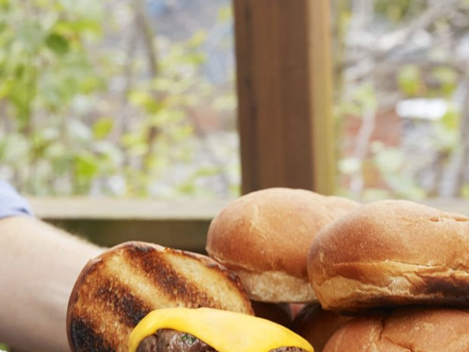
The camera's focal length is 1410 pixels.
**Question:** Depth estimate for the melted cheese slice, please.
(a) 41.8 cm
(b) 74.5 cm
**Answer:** b

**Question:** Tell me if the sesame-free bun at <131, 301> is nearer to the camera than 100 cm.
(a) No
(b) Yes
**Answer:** b

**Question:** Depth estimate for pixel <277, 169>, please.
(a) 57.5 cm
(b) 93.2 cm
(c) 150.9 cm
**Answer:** c

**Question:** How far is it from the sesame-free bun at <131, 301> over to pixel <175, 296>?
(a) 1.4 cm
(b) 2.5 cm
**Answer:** b

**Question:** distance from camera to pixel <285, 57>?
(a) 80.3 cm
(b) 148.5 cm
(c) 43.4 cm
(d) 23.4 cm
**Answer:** b

